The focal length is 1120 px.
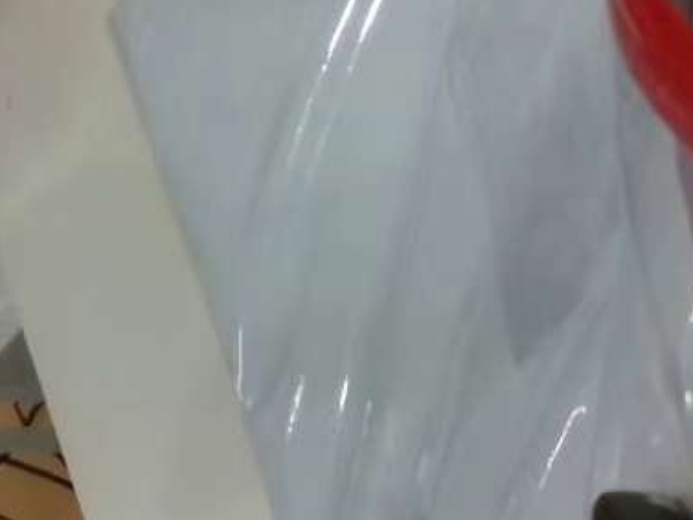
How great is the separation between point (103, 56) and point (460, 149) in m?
0.150

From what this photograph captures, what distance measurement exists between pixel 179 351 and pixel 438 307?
9.5 centimetres

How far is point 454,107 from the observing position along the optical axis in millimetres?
296

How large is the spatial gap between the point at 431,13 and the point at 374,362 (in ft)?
0.311

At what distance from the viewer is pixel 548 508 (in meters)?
0.266

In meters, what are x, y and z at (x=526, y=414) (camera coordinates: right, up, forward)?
(0.043, -0.037, 0.271)

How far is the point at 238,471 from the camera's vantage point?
1.070ft

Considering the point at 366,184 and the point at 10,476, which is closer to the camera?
the point at 366,184

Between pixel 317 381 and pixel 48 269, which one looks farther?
pixel 48 269

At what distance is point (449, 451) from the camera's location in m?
0.284

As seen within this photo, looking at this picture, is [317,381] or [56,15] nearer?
[317,381]

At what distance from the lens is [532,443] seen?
0.883 ft

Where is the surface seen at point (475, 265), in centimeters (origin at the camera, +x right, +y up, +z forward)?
(3.2, -0.1, 28.6)

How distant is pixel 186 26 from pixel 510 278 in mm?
143

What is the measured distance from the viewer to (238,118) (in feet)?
1.116

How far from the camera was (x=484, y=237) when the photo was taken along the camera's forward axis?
0.285 metres

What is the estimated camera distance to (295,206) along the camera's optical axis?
1.069 ft

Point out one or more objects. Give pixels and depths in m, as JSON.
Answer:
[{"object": "bag", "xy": [408, 182], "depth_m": 0.303}]
